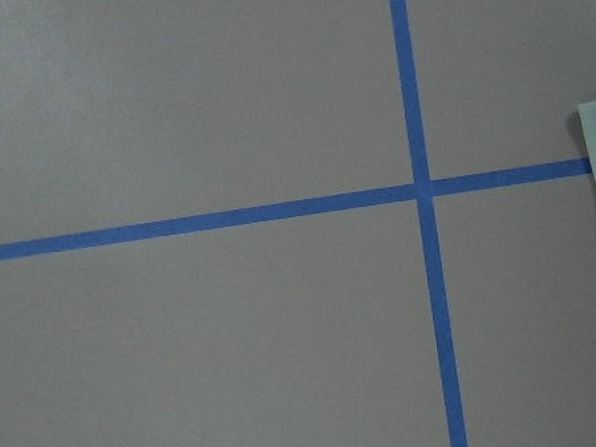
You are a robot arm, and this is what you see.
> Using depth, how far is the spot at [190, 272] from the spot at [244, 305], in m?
Approximately 0.040 m.
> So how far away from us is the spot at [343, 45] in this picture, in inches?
Approximately 15.3 in.
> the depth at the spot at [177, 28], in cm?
Approximately 40.5 cm.
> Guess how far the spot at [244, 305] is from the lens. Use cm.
Approximately 38.1 cm.
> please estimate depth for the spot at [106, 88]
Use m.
Approximately 0.408 m.
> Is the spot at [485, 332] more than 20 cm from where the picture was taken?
Yep.
